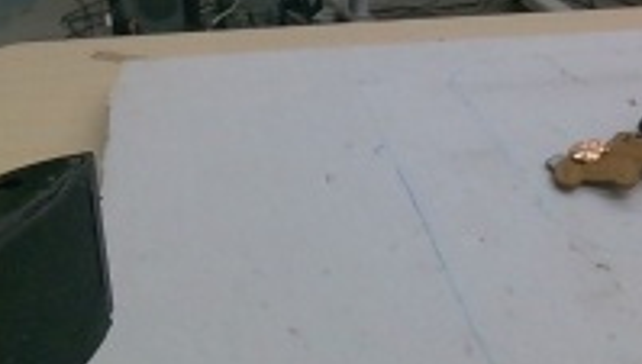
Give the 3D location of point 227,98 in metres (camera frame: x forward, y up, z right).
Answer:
(0.368, 0.044, -0.048)

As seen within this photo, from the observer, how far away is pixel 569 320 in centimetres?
24.0

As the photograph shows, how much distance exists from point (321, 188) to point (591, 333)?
12.5 centimetres

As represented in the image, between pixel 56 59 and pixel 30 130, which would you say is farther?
pixel 56 59

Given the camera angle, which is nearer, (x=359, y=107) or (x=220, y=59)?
(x=359, y=107)

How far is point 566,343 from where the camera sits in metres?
0.232

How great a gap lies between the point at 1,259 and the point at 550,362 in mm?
196

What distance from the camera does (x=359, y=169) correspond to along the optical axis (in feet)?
1.036

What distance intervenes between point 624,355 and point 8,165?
0.287 meters

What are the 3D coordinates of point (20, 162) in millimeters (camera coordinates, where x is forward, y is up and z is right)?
(350, 10, -146)

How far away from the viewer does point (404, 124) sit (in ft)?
1.141

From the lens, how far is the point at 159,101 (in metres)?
0.365

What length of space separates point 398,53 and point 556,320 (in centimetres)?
21.9

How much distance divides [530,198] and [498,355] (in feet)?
0.298

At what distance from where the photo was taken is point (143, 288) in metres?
0.256

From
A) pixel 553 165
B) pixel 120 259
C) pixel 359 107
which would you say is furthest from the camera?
pixel 359 107

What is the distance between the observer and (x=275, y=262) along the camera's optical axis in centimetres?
26.6

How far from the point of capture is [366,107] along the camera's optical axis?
1.181 feet

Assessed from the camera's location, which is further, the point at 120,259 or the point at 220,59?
the point at 220,59

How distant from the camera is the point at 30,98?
15.88 inches

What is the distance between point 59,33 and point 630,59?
181.8cm

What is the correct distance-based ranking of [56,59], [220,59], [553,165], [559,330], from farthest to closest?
[56,59] > [220,59] > [553,165] > [559,330]

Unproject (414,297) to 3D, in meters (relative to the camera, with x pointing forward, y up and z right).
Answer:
(0.250, -0.041, 0.034)
